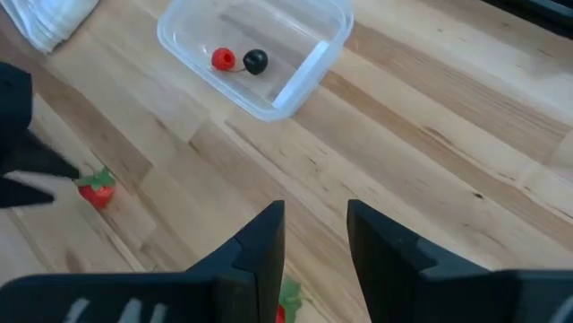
sideways offset of the dark cherry from fingertips - left: 4.6 centimetres
sideways offset of the strawberry @ (96, 185) from fingertips - left: 23.9 centimetres
the strawberry @ (96, 185) forward distance from tips along the gripper's axis - 21.0 centimetres
camera depth of the dark cherry - 28.8 centimetres
